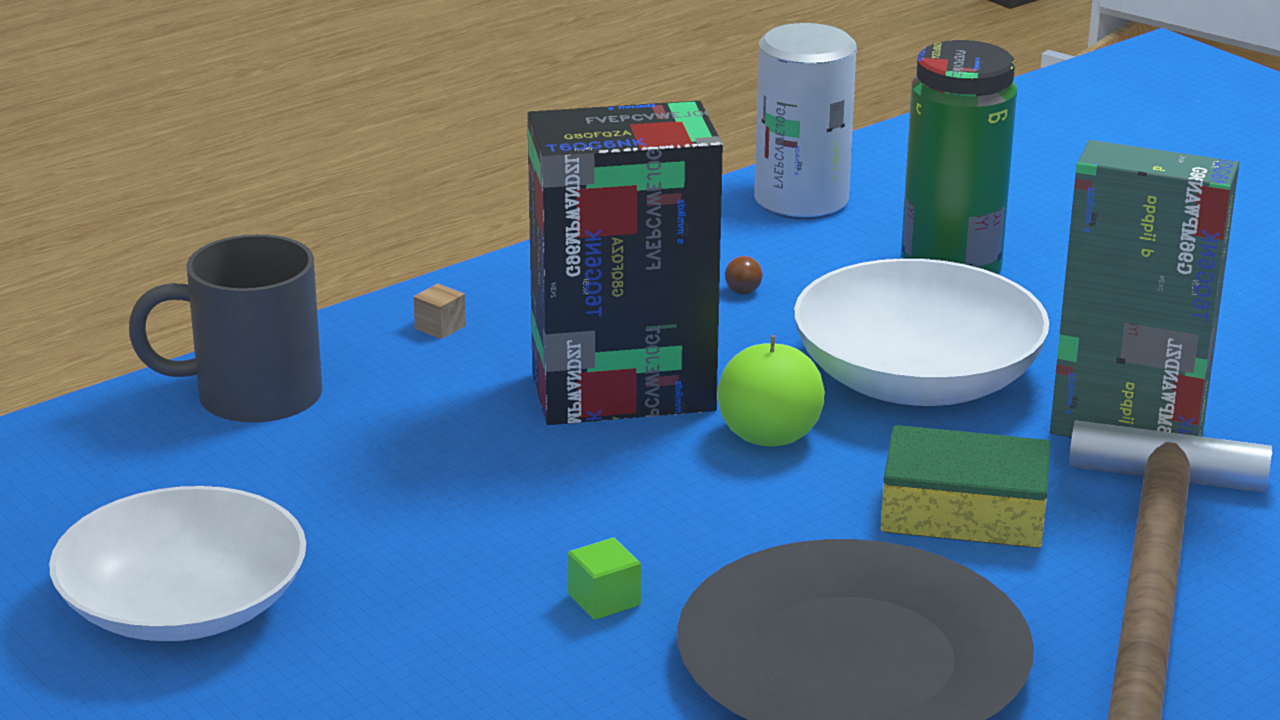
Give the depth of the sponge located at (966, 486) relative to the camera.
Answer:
about 4.3 feet
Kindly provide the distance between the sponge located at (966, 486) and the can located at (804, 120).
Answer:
about 1.3 feet
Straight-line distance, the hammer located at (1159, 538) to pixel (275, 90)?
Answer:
about 7.8 feet
